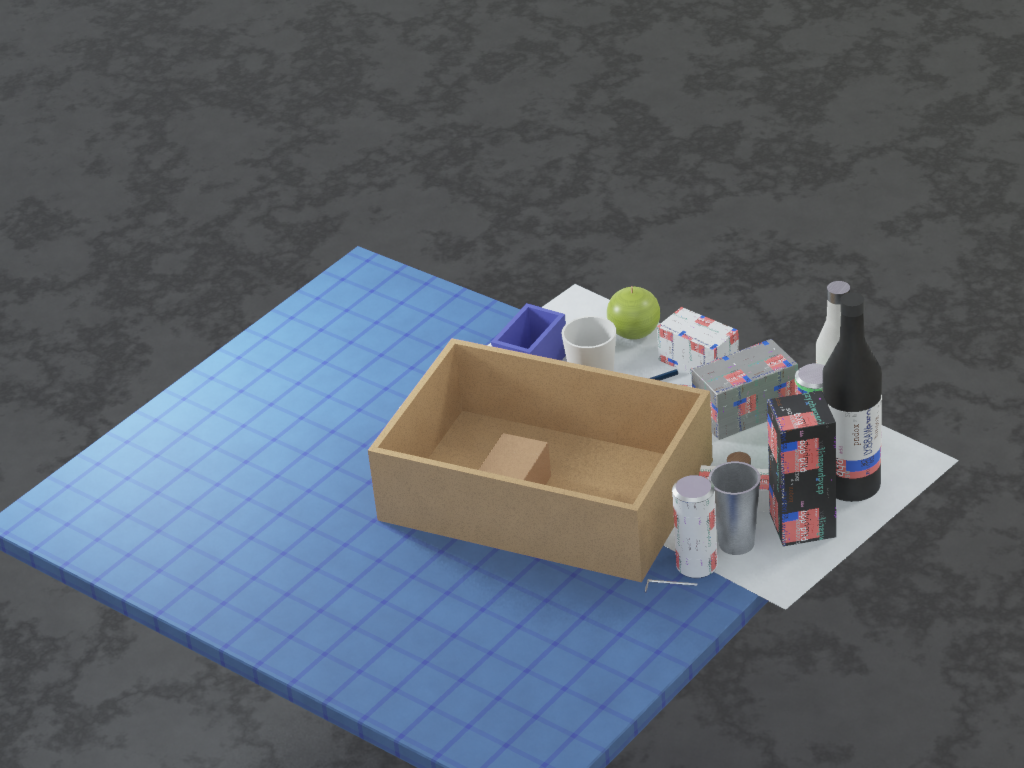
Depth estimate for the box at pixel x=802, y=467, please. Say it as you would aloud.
Three hundred thirty-one centimetres
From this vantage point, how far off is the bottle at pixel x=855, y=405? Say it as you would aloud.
Three hundred thirty-five centimetres
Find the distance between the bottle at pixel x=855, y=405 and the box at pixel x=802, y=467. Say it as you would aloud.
Eleven centimetres
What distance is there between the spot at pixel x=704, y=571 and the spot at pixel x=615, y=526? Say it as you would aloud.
Thirteen centimetres
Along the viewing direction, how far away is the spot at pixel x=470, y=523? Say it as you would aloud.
Three hundred forty-two centimetres
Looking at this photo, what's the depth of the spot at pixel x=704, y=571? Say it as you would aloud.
Three hundred thirty-four centimetres
